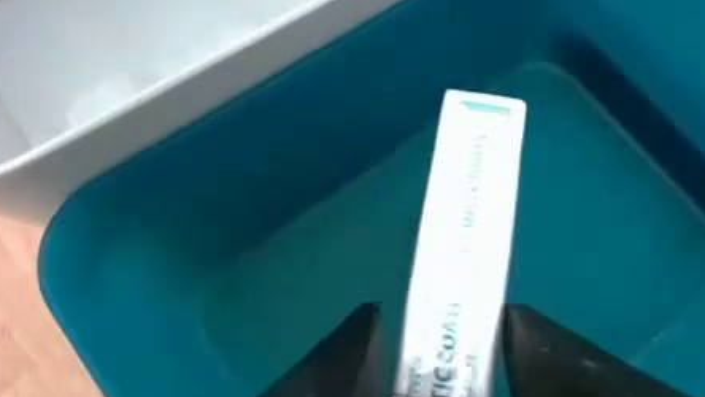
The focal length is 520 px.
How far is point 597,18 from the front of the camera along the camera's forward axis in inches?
6.52

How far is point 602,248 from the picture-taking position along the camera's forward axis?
168 millimetres

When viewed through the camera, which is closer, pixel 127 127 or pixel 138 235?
pixel 127 127

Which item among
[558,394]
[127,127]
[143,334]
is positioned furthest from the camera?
[143,334]

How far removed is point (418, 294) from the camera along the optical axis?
0.096m

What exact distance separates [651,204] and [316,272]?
0.119 m

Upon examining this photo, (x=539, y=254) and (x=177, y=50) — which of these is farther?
(x=177, y=50)

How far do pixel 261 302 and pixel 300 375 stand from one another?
9.3 cm

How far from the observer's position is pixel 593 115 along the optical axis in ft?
0.606

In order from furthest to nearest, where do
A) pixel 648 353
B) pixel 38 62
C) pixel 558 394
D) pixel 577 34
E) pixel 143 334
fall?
pixel 38 62 → pixel 577 34 → pixel 648 353 → pixel 143 334 → pixel 558 394

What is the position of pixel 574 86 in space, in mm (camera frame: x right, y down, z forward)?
(83, -42, 189)

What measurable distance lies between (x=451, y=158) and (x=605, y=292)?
0.095 metres

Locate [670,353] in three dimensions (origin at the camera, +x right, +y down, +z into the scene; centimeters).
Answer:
(10.1, 4.9, 15.1)

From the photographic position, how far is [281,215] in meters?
0.167

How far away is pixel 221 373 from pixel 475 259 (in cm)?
9.4

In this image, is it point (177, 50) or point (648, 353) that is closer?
point (648, 353)

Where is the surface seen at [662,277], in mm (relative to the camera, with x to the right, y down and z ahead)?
(105, 26, 163)

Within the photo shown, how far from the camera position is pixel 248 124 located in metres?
0.127

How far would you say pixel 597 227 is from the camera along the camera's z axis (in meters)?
0.170

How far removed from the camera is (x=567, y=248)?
0.551 ft

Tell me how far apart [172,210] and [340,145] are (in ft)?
0.169

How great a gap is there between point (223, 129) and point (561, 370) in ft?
0.292

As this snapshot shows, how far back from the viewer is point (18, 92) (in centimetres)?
19.5
